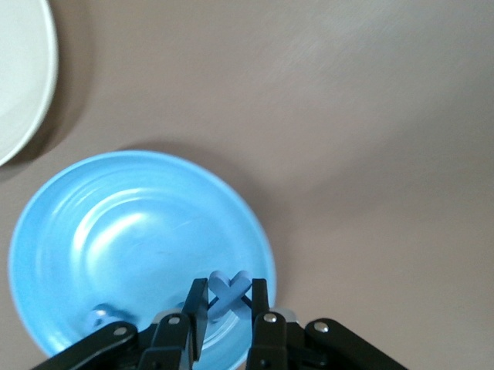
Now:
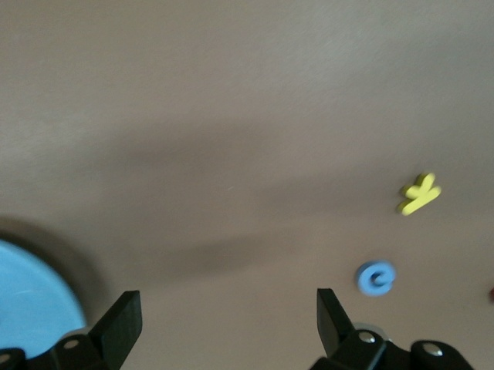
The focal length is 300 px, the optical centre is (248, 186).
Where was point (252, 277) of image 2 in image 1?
[433, 133]
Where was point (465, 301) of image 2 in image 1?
out of view
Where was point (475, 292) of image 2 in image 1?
out of view
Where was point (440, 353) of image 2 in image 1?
on the gripper
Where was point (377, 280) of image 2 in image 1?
out of view
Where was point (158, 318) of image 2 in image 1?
[336, 219]
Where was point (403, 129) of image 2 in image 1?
out of view
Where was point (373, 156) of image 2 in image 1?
out of view
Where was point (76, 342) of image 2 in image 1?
on the gripper
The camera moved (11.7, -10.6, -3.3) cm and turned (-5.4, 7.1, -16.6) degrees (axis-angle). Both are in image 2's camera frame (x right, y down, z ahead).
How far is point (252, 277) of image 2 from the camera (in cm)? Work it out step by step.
In image 1: (433, 133)
Lens distortion: small
Corrected for the turn = (433, 133) rotated by (5.4, -7.1, 16.6) degrees = (398, 156)
Parallax in x = 398 - 252 = 146 px
Pixels from centre = 398 - 248 = 150 px
Depth = (focal length * move right - pixels from centre * move ahead) / parallax = (300 * 11.7 - 150 * (-3.3)) / 146 = (3510 - (-495)) / 146 = 4005 / 146 = 27.4 cm
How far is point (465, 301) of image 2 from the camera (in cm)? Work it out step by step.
In image 1: out of view, so can't triangulate
Estimated depth: about 28.4 cm
